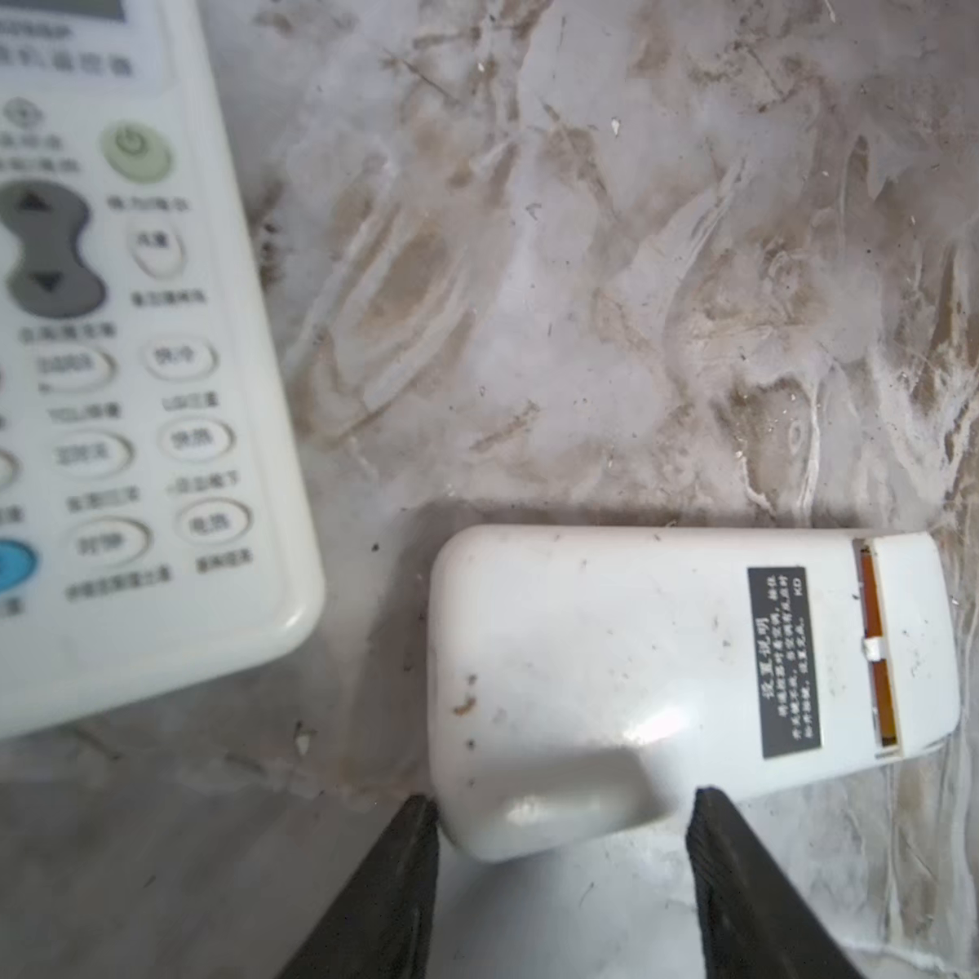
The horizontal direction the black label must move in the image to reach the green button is left.
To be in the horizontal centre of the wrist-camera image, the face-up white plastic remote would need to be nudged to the right.
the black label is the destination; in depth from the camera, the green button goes farther
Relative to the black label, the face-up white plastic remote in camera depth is closer.
